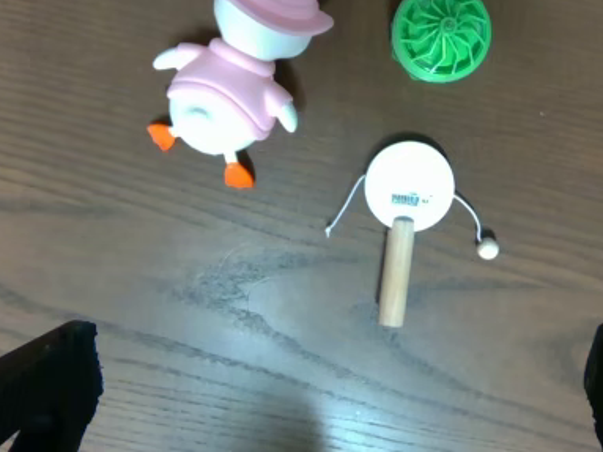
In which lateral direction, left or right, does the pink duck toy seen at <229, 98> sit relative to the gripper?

I'd say left.

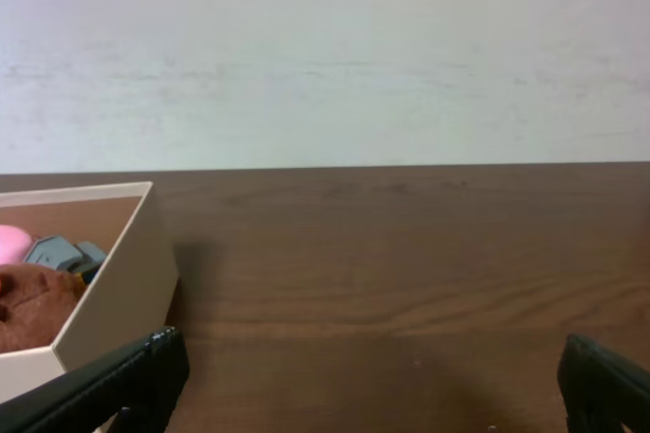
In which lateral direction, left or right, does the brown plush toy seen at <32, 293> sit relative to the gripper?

I'd say left.

